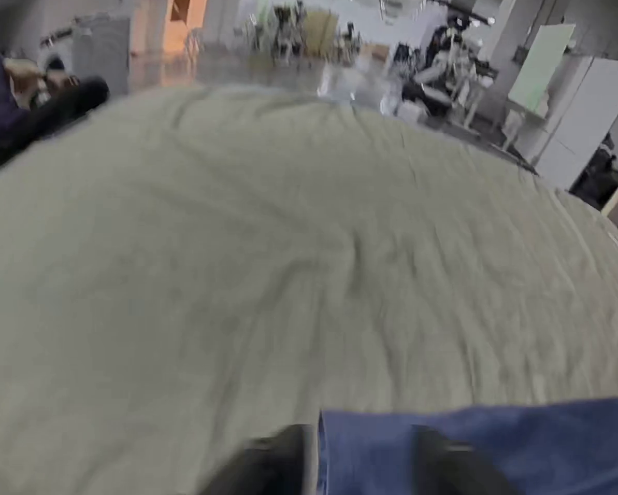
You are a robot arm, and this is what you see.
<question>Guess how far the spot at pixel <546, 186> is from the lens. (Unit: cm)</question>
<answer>84 centimeters</answer>
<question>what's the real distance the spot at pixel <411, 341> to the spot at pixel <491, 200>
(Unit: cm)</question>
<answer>48 centimeters</answer>
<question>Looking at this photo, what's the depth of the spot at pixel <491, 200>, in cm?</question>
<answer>56 centimeters</answer>
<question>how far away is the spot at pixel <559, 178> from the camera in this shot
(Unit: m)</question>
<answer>2.29 meters</answer>
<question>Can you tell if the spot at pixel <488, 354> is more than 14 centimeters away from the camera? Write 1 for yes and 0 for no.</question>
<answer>1</answer>
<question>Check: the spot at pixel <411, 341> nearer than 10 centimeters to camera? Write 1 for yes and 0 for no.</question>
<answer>0</answer>
